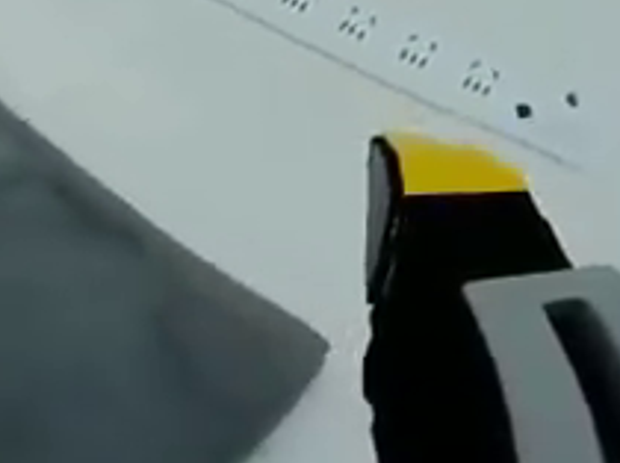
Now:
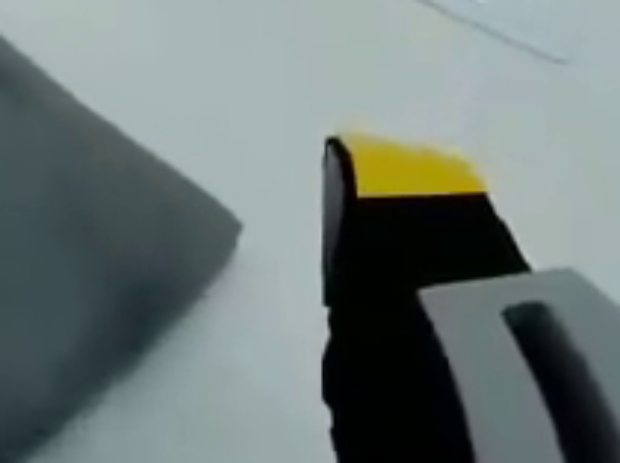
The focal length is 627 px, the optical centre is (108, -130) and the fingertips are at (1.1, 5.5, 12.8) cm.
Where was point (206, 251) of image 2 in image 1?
[292, 371]
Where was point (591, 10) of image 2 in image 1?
[615, 112]
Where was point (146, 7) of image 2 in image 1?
[226, 144]
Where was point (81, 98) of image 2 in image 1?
[174, 238]
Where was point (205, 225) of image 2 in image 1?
[292, 348]
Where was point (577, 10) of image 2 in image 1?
[605, 115]
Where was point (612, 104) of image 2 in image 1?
out of view
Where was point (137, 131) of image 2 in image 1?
[226, 266]
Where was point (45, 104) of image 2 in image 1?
[147, 247]
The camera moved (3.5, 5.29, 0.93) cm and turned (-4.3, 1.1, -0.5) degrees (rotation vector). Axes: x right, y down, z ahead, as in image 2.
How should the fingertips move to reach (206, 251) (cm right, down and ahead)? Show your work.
In image 1: (292, 371)
Lens distortion: too large to triangulate
Depth: about 19.6 cm
Right of the camera: about 3.6 cm
Down from the camera: about 14.0 cm
Offset = (right, down, depth) - fingertips = (3.6, 14.0, 19.6) - (1.1, 5.5, 12.8) = (2.5, 8.5, 6.8) cm
Between the fingers? no
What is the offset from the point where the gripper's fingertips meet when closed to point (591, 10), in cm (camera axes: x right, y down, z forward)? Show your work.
In image 1: (615, 112)
Lens distortion: too large to triangulate
Depth: about 24.7 cm
Right of the camera: about 25.1 cm
Down from the camera: about 7.3 cm
Offset = (right, down, depth) - fingertips = (25.1, 7.3, 24.7) - (1.1, 5.5, 12.8) = (24.0, 1.8, 11.9) cm
Between the fingers? no
